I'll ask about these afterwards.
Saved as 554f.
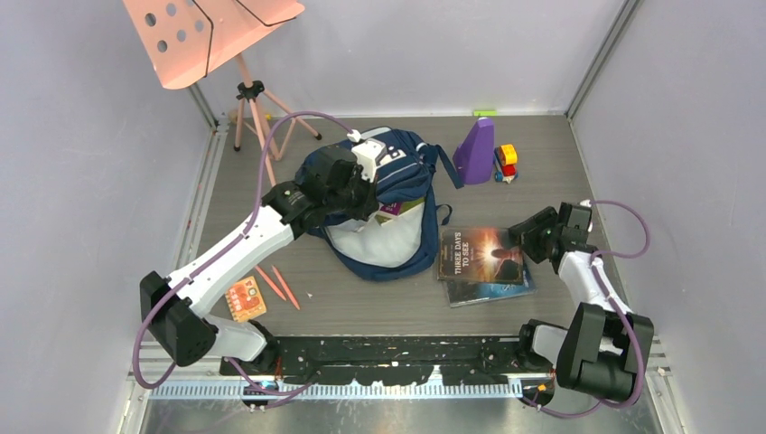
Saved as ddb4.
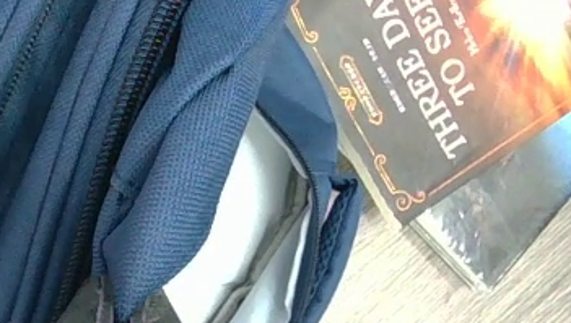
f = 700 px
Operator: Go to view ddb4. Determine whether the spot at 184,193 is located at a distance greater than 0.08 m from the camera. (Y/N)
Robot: Y
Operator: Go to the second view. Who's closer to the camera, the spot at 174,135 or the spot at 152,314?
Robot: the spot at 152,314
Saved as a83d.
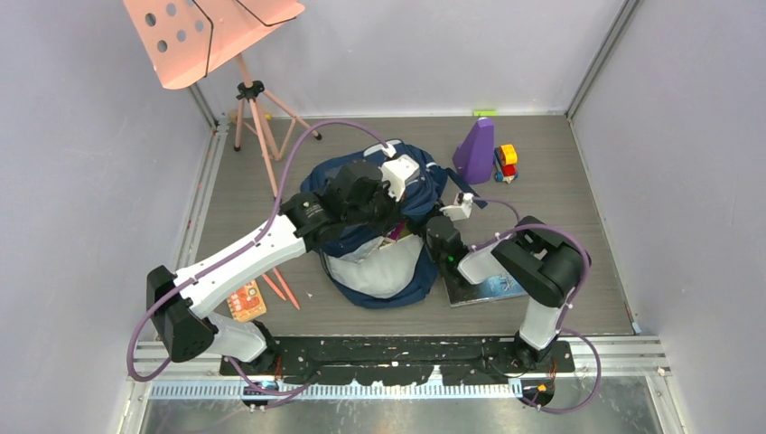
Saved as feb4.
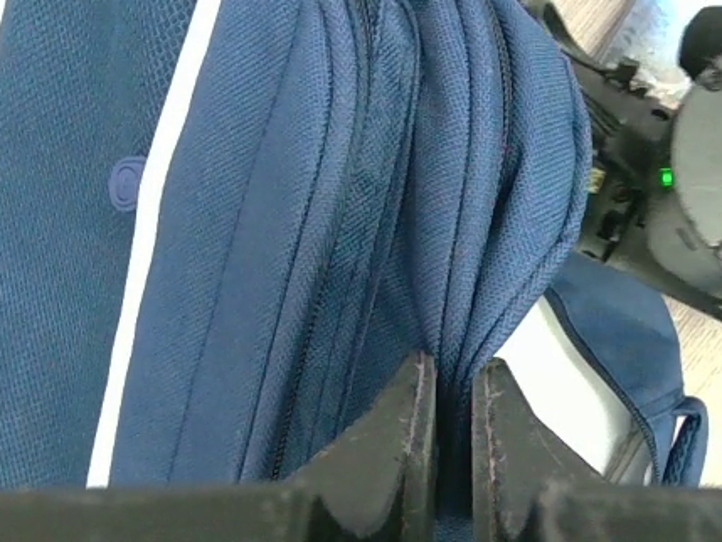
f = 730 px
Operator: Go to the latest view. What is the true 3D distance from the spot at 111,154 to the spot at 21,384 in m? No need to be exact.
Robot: 0.07 m
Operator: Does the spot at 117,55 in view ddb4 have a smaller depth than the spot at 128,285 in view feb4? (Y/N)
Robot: Y
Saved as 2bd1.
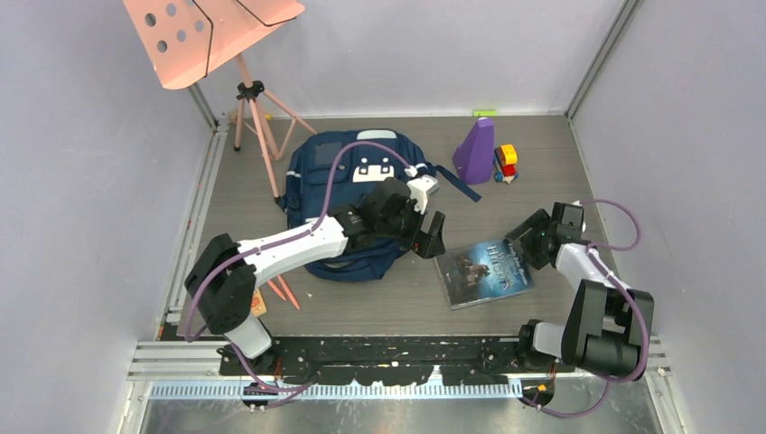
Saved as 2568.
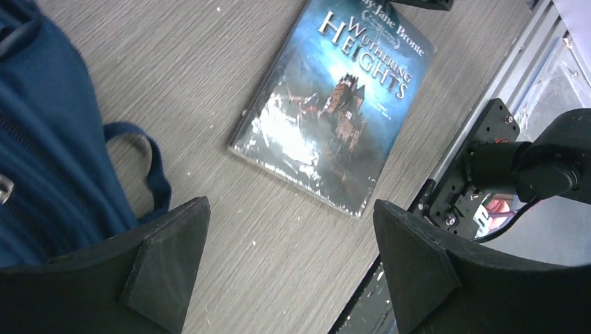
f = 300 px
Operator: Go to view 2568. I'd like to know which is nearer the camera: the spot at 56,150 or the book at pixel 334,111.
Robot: the spot at 56,150
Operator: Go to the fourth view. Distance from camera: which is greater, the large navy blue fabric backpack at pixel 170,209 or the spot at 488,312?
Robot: the large navy blue fabric backpack at pixel 170,209
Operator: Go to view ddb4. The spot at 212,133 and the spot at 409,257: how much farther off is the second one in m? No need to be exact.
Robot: 0.28 m
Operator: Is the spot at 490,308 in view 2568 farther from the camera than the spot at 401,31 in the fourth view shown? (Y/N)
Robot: N
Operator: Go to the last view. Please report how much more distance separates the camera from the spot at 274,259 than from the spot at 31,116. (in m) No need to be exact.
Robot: 0.13 m
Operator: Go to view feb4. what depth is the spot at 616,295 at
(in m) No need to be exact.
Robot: 0.34 m
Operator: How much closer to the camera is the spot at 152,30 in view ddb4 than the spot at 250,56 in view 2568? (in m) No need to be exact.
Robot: 0.13 m
